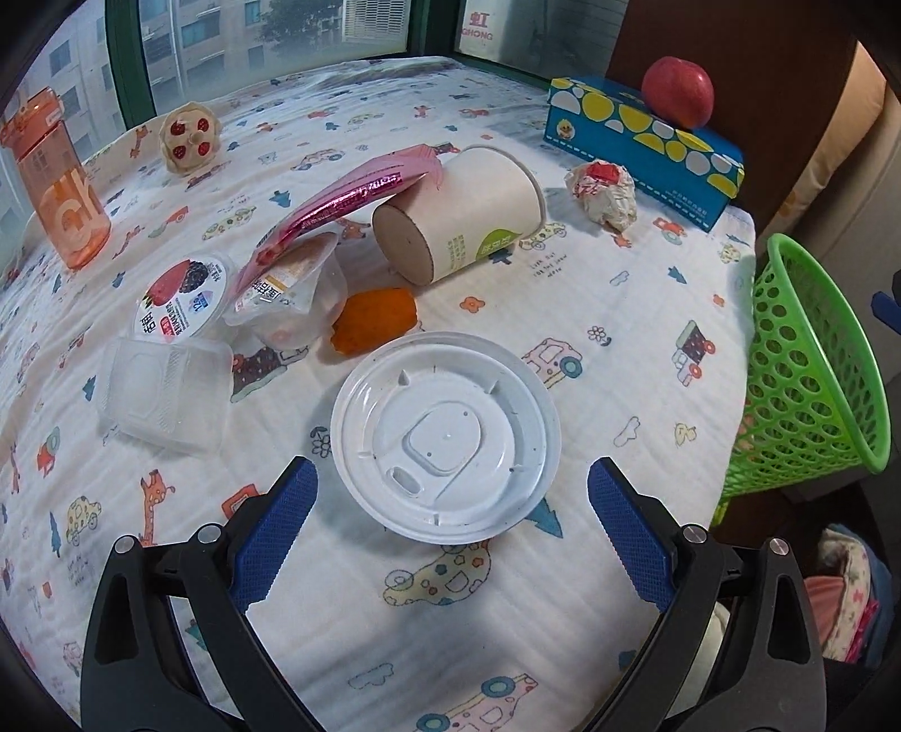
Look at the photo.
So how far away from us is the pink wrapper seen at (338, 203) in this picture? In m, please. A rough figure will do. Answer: 0.14 metres
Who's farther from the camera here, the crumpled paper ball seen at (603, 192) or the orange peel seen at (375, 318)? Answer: the crumpled paper ball
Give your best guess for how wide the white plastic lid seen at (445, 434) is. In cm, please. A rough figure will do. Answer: 10 centimetres
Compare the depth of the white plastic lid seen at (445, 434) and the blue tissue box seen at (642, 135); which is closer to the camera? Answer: the white plastic lid
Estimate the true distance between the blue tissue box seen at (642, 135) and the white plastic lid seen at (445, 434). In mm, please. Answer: 337 millimetres
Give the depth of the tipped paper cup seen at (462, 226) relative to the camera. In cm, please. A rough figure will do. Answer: 17 centimetres
